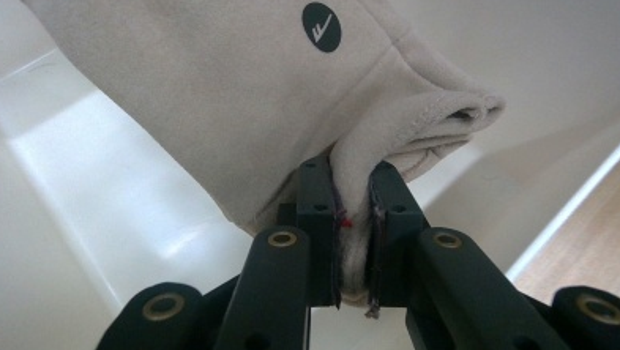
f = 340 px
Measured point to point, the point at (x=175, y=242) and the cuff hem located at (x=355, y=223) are 128 millimetres apart.
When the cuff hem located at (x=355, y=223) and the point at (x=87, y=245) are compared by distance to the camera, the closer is the cuff hem located at (x=355, y=223).
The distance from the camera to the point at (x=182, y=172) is 198 millimetres.
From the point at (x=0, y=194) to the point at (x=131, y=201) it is 56 millimetres.
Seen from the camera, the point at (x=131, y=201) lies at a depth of 191 millimetres.
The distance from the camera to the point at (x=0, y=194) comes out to 164 millimetres.
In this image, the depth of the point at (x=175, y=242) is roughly 181 millimetres.
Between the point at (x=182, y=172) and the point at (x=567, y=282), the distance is 214 millimetres.
